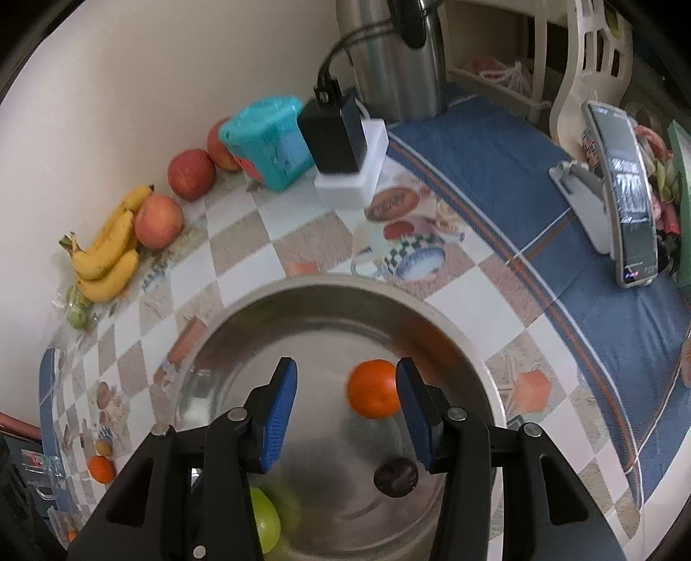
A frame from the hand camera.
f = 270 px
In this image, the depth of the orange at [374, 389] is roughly 5.5 inches.
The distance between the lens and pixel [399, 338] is 6.6 inches.
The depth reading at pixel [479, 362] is 5.0 inches.
